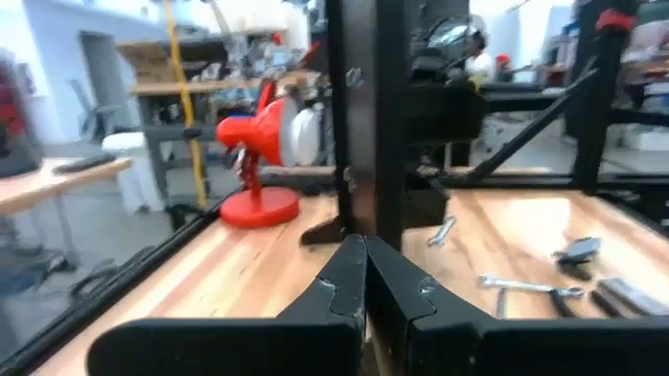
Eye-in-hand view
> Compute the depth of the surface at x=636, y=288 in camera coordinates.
Approximately 14.3 inches.
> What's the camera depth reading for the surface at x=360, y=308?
Approximately 2.4 inches.
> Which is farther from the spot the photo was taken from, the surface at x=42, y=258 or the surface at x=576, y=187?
The surface at x=42, y=258.
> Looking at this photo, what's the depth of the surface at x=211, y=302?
Approximately 15.6 inches.
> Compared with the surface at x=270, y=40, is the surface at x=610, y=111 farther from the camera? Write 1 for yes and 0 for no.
0
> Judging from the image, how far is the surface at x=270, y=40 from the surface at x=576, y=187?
Approximately 80.2 inches.
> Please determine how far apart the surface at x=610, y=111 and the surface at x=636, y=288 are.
Approximately 16.1 inches.
